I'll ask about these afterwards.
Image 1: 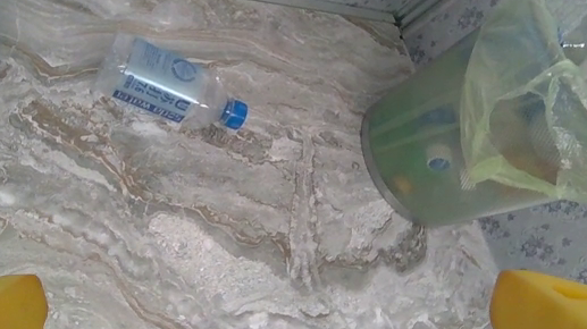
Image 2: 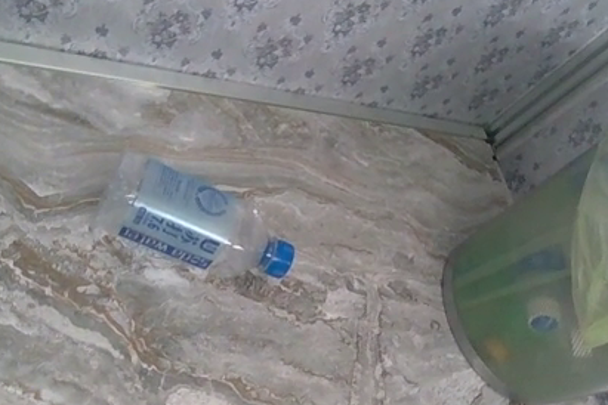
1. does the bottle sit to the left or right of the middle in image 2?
left
